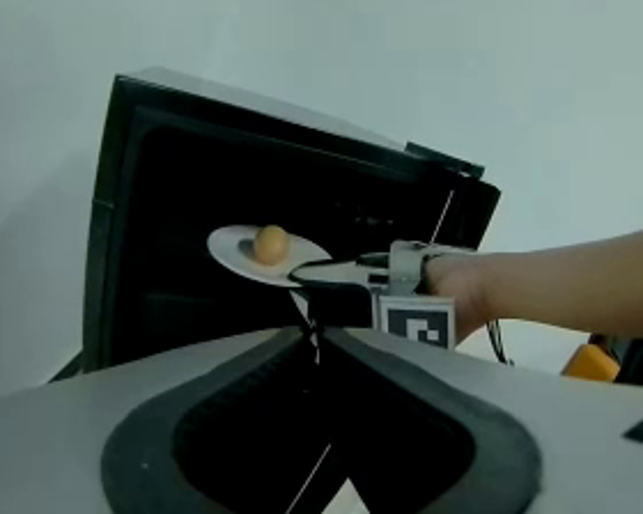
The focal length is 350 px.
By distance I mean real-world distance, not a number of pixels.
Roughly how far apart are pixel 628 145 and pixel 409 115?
0.773 metres

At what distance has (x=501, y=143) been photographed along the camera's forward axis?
0.901 meters

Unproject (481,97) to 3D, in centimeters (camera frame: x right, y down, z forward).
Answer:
(45.4, -42.5, 84.4)

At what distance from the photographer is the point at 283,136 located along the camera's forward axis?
296mm

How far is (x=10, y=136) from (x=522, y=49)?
1.232 metres

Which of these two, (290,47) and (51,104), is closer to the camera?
(51,104)

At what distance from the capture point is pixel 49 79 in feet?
1.568

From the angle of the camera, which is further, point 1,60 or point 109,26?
point 109,26

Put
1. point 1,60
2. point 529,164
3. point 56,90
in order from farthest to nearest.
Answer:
point 529,164 > point 56,90 > point 1,60

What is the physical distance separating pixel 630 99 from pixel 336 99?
3.172 ft

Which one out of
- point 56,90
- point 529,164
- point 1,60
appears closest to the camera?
point 1,60

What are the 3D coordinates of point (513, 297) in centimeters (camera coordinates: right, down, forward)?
(14.6, 3.6, 25.6)

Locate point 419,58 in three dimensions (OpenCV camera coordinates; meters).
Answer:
(0.270, -0.520, 0.803)

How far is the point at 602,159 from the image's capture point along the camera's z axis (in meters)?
0.910

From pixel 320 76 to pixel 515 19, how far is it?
589 mm

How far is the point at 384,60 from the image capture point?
80.9cm

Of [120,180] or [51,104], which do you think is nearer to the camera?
[120,180]

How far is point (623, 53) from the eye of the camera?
758mm

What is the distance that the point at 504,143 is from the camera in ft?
2.955

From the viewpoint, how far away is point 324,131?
1.014 feet

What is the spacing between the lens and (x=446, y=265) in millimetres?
289

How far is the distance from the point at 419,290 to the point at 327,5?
825 millimetres

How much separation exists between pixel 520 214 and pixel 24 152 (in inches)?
50.12
